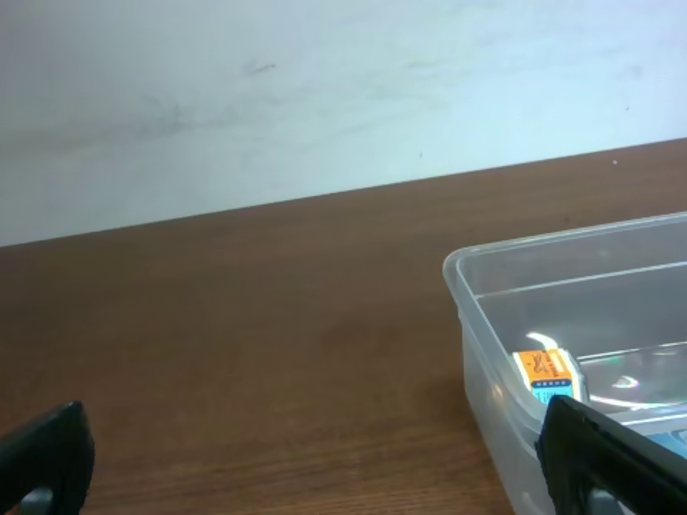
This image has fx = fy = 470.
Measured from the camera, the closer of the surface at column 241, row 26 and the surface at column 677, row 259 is the surface at column 677, row 259.
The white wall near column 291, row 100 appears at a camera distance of 58.0 cm.
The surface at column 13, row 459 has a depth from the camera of 6.9 cm.
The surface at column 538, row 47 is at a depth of 57.4 cm.
